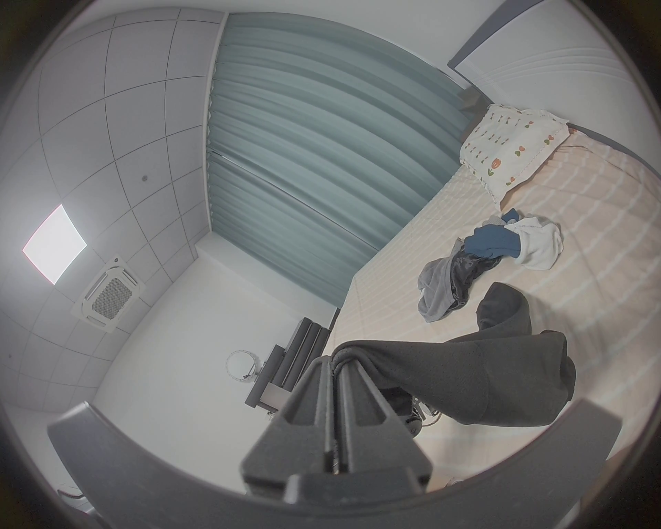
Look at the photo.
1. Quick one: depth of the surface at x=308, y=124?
about 133.5 cm
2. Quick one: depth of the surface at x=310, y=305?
about 317.0 cm
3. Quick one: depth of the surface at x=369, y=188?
about 158.7 cm
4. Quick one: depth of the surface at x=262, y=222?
about 243.6 cm
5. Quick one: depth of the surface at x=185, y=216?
about 220.6 cm
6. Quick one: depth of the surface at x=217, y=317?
about 274.7 cm
